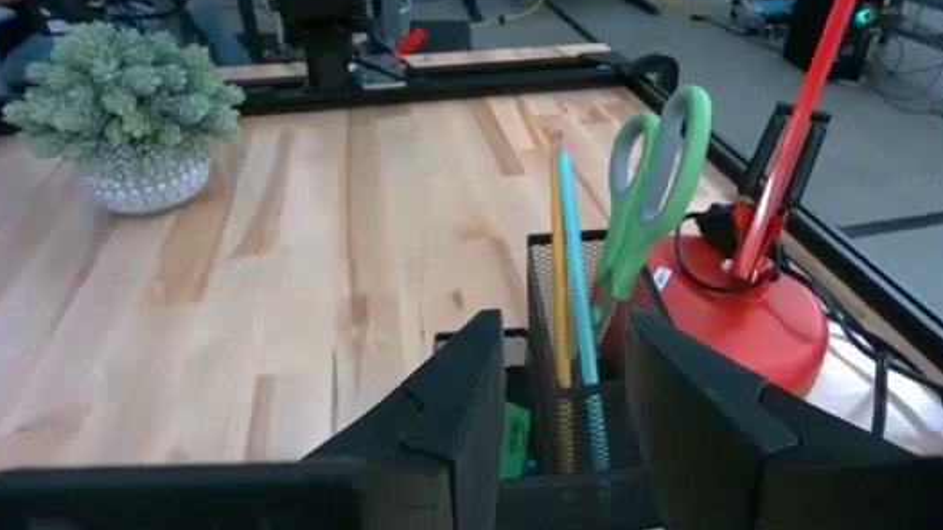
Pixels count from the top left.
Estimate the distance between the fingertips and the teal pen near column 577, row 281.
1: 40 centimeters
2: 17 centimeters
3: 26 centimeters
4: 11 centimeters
2
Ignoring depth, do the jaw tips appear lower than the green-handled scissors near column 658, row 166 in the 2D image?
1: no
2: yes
2
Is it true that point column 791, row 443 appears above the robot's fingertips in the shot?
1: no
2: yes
1
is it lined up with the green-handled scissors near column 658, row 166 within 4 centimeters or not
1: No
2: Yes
1
